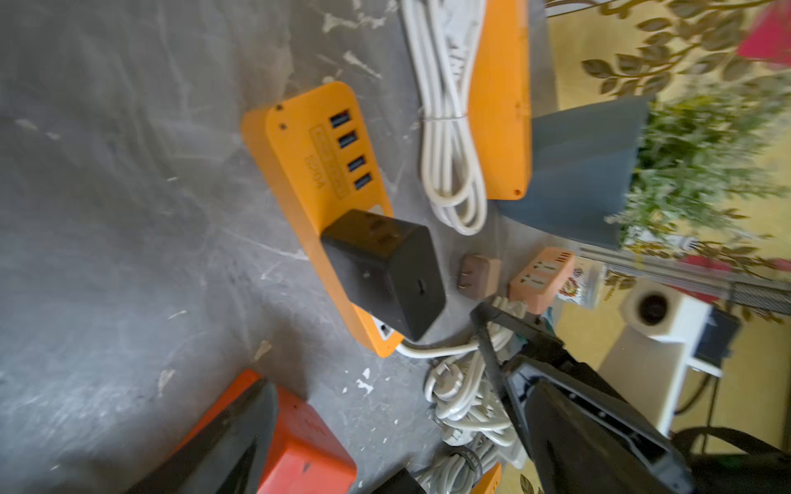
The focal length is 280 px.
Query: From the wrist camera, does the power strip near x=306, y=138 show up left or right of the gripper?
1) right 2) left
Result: 2
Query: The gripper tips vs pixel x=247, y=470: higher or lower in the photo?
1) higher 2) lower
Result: 1
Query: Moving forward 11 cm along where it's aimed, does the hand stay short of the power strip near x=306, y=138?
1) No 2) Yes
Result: 1
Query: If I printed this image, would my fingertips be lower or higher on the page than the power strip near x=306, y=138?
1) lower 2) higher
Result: 1
